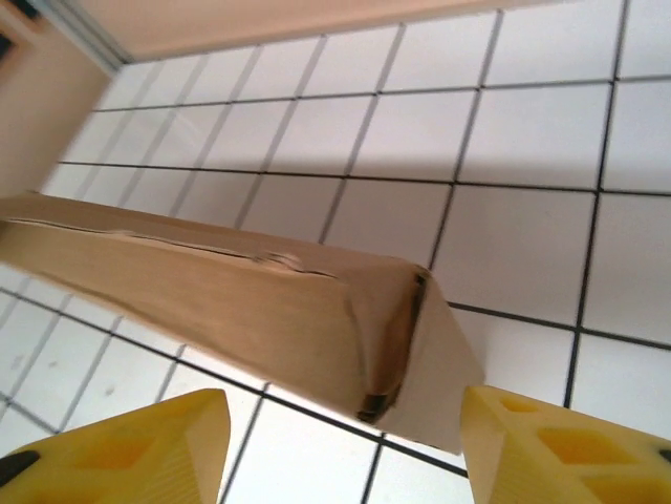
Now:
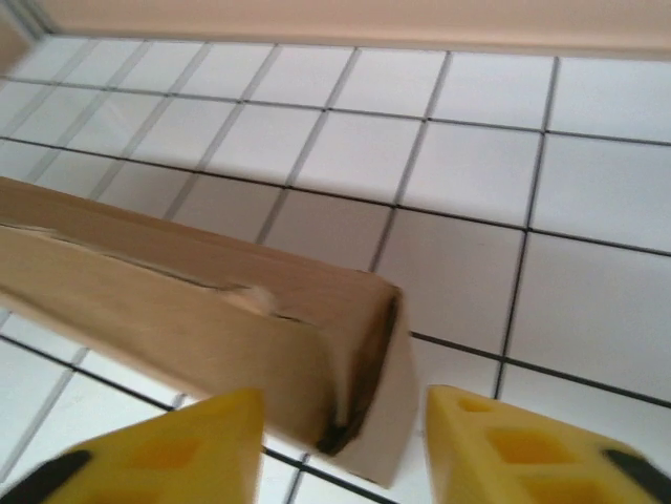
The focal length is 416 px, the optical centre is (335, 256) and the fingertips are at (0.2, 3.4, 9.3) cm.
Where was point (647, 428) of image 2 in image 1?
out of view
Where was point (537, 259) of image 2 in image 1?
[611, 222]
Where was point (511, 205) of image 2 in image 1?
[579, 165]
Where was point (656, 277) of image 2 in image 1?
out of view
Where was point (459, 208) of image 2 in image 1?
[522, 176]
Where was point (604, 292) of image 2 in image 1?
out of view
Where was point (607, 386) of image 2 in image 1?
out of view
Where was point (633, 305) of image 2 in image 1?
out of view
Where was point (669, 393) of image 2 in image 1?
out of view
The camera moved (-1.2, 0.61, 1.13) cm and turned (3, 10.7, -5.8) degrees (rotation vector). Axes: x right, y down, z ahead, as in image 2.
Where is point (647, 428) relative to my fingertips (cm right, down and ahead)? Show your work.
Same point in image 1: out of view, so can't triangulate
Estimated depth ≈ 22.5 cm
Right of the camera ≈ 17.1 cm
Down from the camera ≈ 9.4 cm
Offset = (right, down, depth) - fingertips = (17.1, 9.4, 22.5) - (0.2, 3.4, 9.3) = (16.9, 6.0, 13.2) cm
Between the fingers? no
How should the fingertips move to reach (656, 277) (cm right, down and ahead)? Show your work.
Same point in image 1: out of view, so can't triangulate
Estimated depth ≈ 26.5 cm
Right of the camera ≈ 20.8 cm
Down from the camera ≈ 1.4 cm
Offset = (right, down, depth) - fingertips = (20.8, 1.4, 26.5) - (0.2, 3.4, 9.3) = (20.6, -2.0, 17.2) cm
Between the fingers? no
